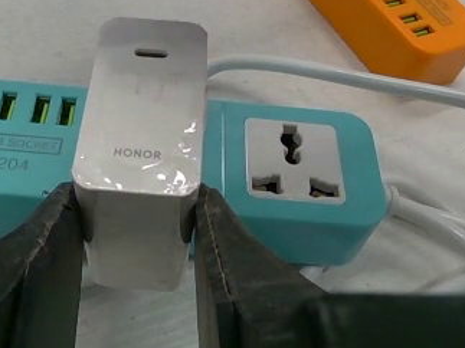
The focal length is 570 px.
> Image-space vertical direction of the white charger relative to the orange power strip: up or down? Format: JSON
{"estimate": "down"}
> Does the orange power strip have to move farther from or closer to the camera to get to the white charger? Format: JSON
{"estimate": "closer"}
> Is the white charger narrow enough for the fingers, given they open to 1.7 centimeters? Format: JSON
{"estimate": false}
